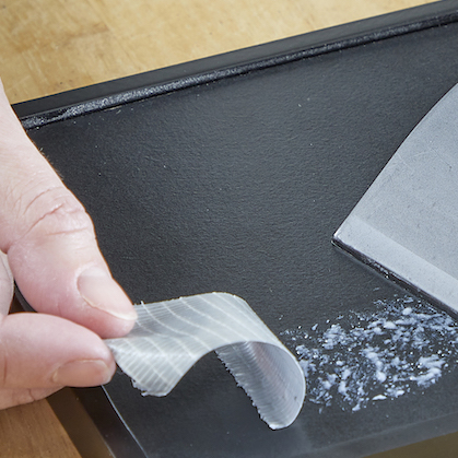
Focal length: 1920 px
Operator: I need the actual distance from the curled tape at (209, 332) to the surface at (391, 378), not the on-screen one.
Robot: 0.051 metres
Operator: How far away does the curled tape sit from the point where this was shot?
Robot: 0.480 metres
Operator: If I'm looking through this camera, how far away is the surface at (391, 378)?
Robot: 0.499 metres
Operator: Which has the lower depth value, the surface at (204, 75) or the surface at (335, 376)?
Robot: the surface at (335, 376)
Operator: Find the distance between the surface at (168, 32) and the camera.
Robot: 0.624 metres
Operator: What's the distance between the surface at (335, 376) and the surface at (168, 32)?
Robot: 0.171 metres
